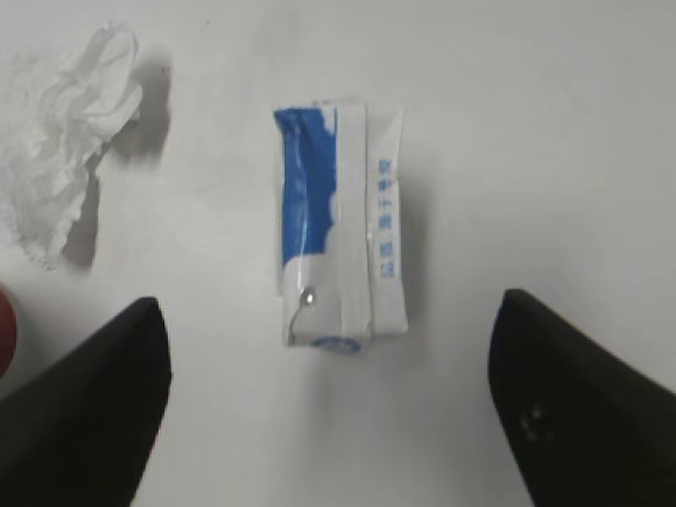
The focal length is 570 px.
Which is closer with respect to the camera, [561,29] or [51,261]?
[51,261]

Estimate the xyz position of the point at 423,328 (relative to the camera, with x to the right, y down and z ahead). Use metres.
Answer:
(0.038, 0.033, 0.256)

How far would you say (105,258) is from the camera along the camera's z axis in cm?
25.0

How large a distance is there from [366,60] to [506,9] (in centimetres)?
6.9

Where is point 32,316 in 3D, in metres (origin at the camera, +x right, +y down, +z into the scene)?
(-0.130, 0.027, 0.248)

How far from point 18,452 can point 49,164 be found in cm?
19.0

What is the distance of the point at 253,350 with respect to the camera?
9.93 inches

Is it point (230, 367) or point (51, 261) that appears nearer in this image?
point (51, 261)

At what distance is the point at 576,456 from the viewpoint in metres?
0.088

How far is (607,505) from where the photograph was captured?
3.10 inches

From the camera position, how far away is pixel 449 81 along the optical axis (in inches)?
10.16

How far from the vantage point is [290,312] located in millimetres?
150

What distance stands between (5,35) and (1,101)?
30mm

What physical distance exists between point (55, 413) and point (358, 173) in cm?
9.7

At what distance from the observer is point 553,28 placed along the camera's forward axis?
0.854 ft

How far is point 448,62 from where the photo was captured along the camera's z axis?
258 millimetres

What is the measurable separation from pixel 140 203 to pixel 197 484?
0.123 m

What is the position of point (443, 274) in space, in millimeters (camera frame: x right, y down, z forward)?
(47, 9, 257)

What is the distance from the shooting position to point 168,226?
251 millimetres

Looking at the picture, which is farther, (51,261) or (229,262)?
(229,262)

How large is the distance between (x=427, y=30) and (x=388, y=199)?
13.8 centimetres
